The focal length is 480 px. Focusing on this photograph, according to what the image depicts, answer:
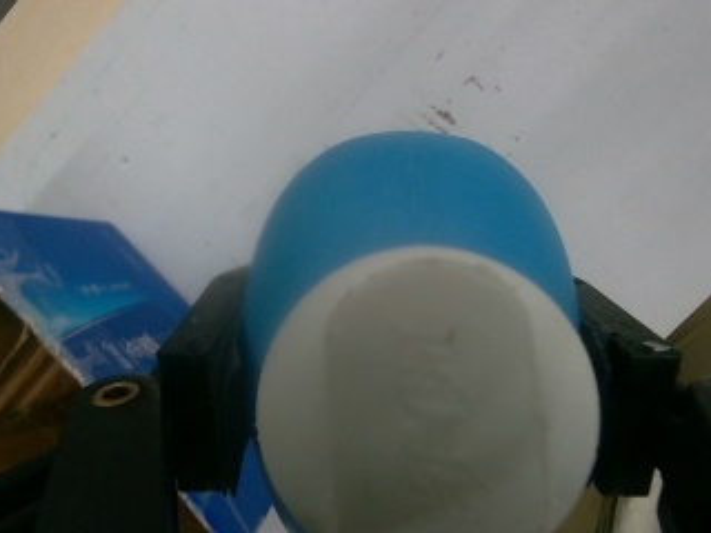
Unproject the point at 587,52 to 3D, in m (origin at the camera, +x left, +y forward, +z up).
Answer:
(-0.177, 0.368, 0.163)

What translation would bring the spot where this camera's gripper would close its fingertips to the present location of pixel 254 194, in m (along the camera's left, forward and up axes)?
(0.091, 0.280, 0.067)

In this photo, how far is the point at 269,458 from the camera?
0.064 m

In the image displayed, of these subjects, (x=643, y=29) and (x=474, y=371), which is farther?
(x=643, y=29)

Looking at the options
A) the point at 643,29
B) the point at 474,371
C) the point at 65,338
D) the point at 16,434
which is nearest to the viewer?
the point at 474,371

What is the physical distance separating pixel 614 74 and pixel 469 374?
390mm

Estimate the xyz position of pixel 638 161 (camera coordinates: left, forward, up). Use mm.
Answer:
(-215, 368, 80)

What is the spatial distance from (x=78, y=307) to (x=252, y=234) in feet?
0.494

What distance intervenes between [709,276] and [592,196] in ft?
0.347

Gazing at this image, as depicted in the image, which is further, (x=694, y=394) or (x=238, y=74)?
(x=238, y=74)

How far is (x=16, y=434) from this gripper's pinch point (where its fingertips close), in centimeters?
30.5

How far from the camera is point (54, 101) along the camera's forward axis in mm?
409

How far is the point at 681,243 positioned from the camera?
0.367 m

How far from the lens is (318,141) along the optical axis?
0.388 m

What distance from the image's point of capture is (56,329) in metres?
0.245

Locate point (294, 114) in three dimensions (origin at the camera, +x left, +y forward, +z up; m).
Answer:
(0.050, 0.389, 0.123)

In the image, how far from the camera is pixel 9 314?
0.372 m

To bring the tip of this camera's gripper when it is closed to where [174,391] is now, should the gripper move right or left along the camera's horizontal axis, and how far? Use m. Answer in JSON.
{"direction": "left", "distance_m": 0.035}

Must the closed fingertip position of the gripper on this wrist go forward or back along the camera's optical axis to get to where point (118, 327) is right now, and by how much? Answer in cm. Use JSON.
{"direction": "forward", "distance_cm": 17.9}

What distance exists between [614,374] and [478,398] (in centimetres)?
3.0

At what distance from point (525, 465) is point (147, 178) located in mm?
406

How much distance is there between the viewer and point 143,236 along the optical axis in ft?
1.324

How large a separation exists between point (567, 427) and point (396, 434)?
0.074ft

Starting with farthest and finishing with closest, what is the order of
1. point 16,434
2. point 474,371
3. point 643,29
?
point 643,29, point 16,434, point 474,371

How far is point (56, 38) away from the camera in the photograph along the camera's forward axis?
0.407 metres

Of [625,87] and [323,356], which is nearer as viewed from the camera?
[323,356]

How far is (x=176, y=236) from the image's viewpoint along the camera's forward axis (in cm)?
40.1
